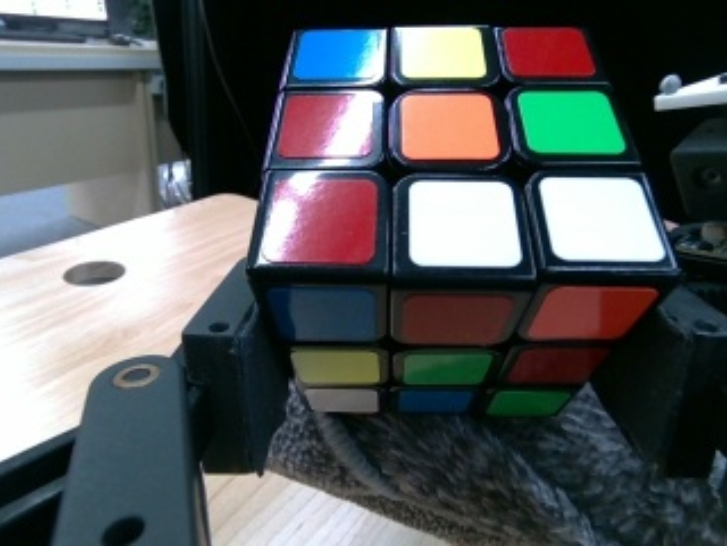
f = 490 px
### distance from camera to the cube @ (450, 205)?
approximately 7.2 centimeters

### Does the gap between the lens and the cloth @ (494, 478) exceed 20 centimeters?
no

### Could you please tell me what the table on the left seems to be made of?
The table seems to be made of light-coloured wood or a wood-effect material.

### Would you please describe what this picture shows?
A colourful, scrambled puzzle cube is between two black gripper jaws, with fluffy grey fabric beneath it and a light wooden table around it.

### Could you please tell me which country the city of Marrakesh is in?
Marrakesh is in Morocco.

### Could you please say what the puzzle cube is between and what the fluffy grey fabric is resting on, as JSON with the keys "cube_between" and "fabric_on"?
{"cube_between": "two black gripper jaws", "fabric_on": "table"}

